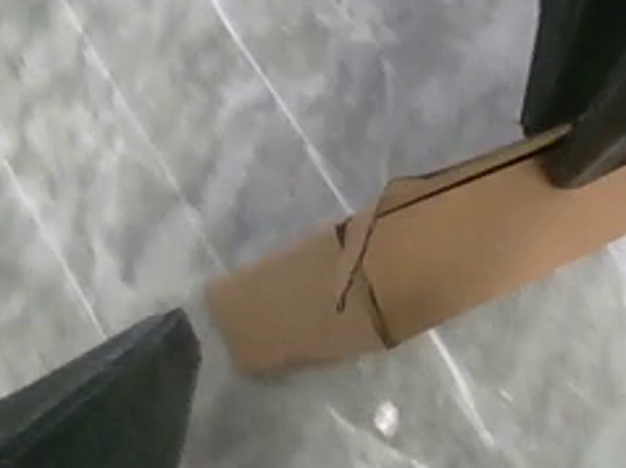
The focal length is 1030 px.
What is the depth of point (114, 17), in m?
0.281
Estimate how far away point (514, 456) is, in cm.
29.3
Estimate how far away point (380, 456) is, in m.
0.275
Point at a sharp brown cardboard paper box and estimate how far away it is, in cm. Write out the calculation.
Pixel: (480, 230)
Edges: (471, 162), (528, 283)
Size in pixels = √((528 - 471)² + (283 - 162)²) = 134 px
True size ≈ 2.8 cm
Depth = focal length · true size / size in pixels = 1030 · 2.8 / 134 = 21.5 cm
